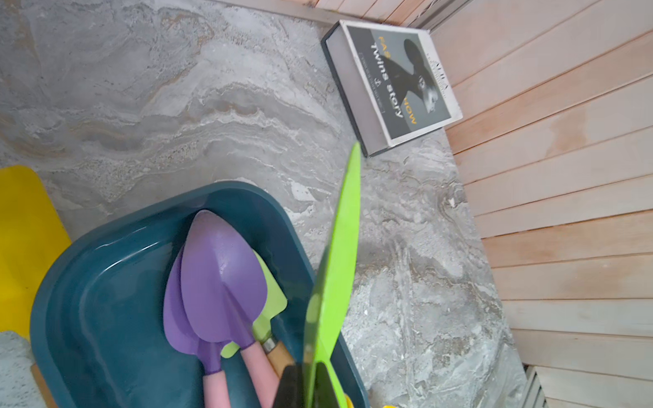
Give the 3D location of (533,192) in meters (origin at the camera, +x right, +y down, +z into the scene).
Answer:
(0.397, -0.018, 0.580)

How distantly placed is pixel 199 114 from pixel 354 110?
221mm

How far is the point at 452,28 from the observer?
1.987ft

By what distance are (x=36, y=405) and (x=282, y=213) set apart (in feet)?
0.631

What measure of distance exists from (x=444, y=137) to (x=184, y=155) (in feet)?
1.675

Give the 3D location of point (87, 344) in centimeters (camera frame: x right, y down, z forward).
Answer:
(-16.1, 8.8, 17.1)

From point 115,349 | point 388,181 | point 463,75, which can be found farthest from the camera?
point 463,75

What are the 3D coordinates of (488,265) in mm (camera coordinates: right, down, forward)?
(329, 121, 601)

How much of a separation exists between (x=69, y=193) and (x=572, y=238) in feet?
2.425

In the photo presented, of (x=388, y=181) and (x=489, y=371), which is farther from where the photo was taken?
(x=489, y=371)

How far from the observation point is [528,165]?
0.577 m

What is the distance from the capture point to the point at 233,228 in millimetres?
234

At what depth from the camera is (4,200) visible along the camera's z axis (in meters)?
0.152

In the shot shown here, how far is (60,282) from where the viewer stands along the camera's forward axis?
13.5 centimetres

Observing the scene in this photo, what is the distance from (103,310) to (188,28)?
254 mm

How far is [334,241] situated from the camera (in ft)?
0.281

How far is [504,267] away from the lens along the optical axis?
2.098 feet

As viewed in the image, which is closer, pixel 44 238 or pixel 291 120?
pixel 44 238

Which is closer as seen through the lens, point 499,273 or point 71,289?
point 71,289

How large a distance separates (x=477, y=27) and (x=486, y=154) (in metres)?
0.229

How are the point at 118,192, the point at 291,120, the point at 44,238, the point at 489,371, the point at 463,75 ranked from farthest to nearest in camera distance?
the point at 463,75
the point at 489,371
the point at 291,120
the point at 118,192
the point at 44,238

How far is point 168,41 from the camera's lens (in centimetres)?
26.0

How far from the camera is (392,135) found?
393 millimetres
